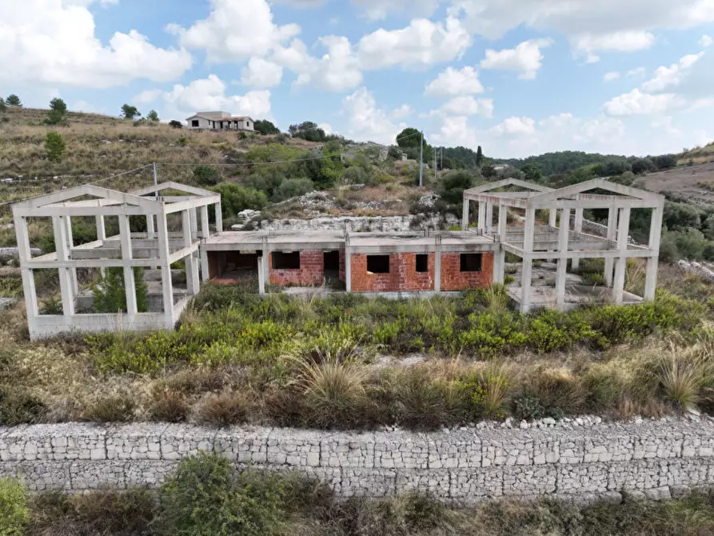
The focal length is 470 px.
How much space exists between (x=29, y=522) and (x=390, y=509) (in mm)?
5421

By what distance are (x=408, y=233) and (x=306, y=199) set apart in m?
14.7

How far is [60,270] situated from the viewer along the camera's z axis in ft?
37.4

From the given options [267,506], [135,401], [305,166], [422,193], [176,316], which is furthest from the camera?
[305,166]

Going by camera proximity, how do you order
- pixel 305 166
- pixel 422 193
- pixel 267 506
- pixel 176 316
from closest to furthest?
pixel 267 506
pixel 176 316
pixel 422 193
pixel 305 166

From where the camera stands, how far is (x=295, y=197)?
3197 centimetres

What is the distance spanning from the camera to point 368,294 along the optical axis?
14617mm

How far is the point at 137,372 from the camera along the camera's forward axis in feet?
30.9

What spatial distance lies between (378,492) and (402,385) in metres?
1.80

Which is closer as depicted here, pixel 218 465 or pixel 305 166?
pixel 218 465

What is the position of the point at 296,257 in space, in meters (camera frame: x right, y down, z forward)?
(-2.22, -0.39, 17.20)

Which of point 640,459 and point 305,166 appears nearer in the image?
point 640,459

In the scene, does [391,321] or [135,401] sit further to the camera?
[391,321]

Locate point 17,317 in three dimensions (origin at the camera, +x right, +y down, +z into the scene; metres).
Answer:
(-9.55, 1.38, 13.25)

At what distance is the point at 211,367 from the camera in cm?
948

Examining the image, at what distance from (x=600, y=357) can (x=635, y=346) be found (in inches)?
43.8

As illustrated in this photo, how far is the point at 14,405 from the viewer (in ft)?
27.0

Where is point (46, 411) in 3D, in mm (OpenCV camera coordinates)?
(-5441, 2517, 8266)

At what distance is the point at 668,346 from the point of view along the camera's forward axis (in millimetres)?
10344

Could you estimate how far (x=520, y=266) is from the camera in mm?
18531

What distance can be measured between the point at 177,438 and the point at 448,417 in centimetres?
450

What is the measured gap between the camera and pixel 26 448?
7719mm

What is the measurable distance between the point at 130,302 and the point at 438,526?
8.55 meters
